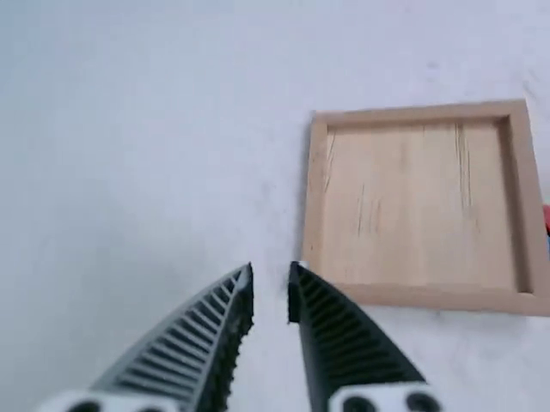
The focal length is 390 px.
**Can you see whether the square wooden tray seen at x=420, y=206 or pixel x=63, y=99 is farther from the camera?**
Pixel x=63, y=99

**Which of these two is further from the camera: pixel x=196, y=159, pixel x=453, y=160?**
Pixel x=196, y=159

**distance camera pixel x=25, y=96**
About 31.7 cm

